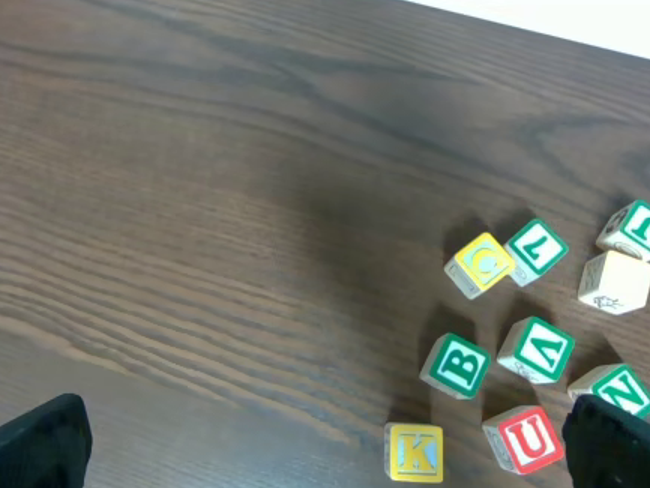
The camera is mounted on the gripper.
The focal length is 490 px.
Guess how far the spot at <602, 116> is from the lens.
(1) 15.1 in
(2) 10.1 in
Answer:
1
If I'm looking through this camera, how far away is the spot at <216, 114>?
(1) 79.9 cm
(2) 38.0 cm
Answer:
2
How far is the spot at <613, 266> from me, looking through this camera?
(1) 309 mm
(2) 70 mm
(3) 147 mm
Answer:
1
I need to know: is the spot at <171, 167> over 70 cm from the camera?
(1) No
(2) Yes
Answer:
1
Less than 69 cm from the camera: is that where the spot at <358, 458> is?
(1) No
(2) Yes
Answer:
2
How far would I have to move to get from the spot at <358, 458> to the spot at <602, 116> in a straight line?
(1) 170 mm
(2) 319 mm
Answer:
2
